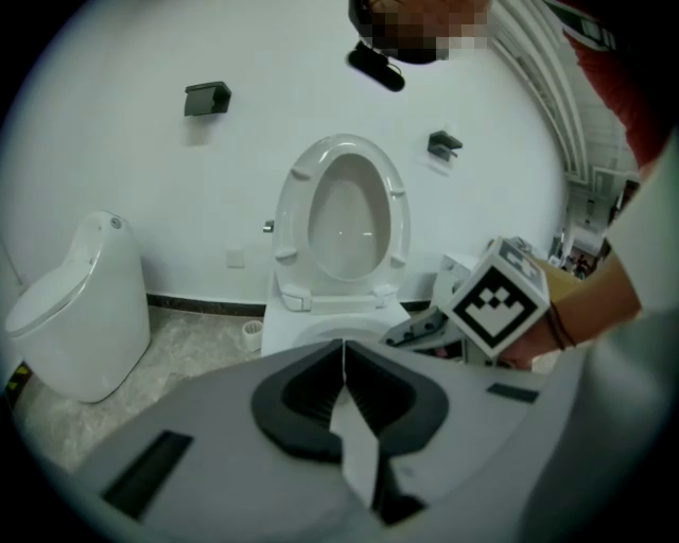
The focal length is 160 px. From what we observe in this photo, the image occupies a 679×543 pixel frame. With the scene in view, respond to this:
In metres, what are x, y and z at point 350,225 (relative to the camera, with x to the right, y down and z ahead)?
(0.028, -0.119, 0.430)

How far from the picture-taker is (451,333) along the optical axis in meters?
0.146

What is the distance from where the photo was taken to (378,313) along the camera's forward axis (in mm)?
426

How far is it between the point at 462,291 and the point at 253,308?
0.880 metres

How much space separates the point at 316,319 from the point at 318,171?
348 mm

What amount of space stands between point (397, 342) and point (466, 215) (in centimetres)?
113.8

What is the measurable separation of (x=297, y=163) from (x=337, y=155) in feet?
0.321

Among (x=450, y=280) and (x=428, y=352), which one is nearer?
(x=428, y=352)

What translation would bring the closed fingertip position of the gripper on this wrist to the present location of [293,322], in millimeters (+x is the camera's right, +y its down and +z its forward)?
(-116, 71, 237)

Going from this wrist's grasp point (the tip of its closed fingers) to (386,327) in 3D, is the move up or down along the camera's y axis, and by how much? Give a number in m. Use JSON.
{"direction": "down", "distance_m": 0.098}

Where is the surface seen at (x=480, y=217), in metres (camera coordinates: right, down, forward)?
(1.027, -0.374, 0.928)

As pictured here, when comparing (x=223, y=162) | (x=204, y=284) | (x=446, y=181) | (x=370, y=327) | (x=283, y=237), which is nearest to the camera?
(x=283, y=237)

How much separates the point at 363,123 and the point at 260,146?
0.455m

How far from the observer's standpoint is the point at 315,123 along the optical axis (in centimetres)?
52.4

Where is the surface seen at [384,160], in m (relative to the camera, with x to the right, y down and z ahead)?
(0.119, -0.292, 0.376)

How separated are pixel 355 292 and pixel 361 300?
0.087ft

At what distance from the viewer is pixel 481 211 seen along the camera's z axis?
2.982ft

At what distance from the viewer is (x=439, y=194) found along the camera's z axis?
0.794 metres

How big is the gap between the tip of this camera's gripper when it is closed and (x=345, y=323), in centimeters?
30.9

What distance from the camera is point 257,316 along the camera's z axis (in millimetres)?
790

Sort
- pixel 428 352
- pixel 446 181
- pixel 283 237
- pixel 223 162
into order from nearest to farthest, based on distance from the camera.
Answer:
pixel 428 352
pixel 283 237
pixel 223 162
pixel 446 181

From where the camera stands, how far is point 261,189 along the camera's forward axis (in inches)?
22.91

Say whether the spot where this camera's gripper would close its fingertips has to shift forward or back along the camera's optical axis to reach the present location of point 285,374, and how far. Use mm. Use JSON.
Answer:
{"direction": "back", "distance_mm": 46}

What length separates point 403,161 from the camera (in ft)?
2.227

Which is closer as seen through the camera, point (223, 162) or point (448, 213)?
point (223, 162)

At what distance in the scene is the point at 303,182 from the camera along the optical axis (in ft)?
1.077
